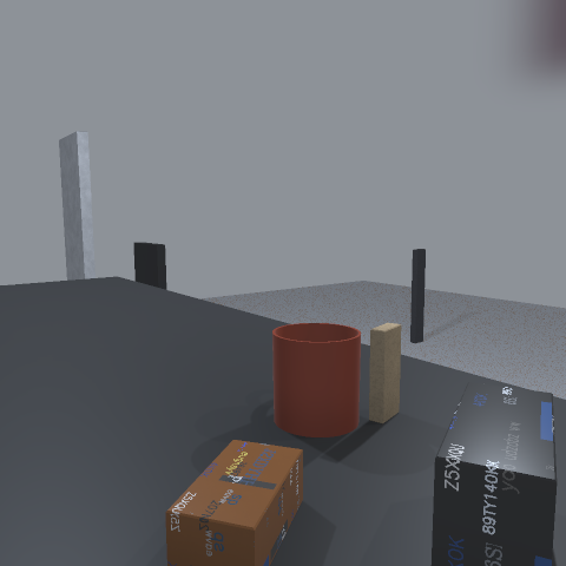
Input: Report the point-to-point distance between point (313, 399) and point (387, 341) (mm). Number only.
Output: 79
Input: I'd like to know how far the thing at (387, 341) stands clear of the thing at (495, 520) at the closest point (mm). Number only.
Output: 108
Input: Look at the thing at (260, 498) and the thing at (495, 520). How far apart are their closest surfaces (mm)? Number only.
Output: 75
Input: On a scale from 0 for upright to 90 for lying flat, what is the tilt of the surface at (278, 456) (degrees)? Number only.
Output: 90
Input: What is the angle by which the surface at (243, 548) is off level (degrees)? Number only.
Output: 90
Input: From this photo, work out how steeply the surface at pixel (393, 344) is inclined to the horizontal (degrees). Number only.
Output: 90
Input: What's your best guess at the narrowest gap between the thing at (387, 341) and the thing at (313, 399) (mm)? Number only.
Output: 8
